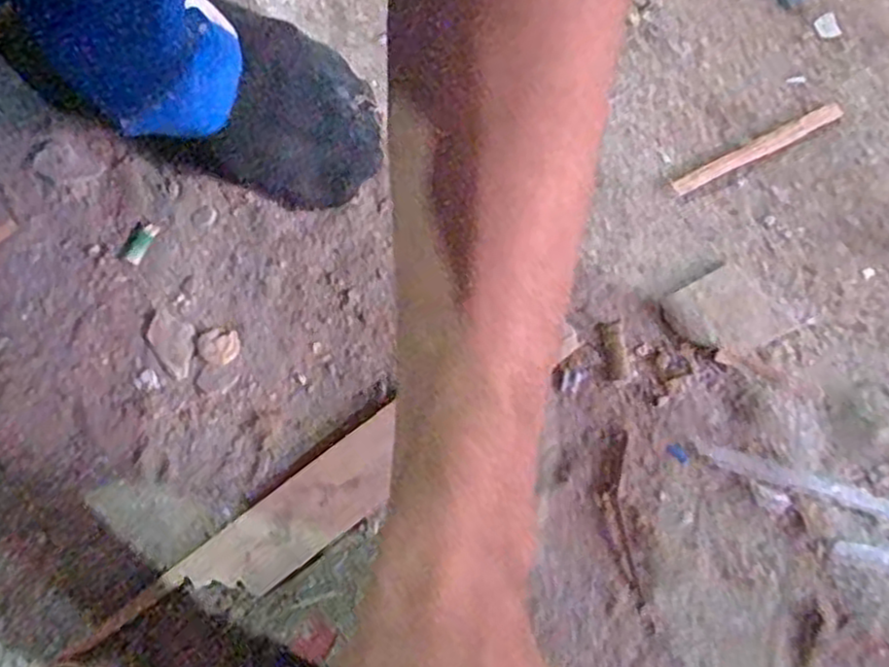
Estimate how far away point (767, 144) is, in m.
0.424
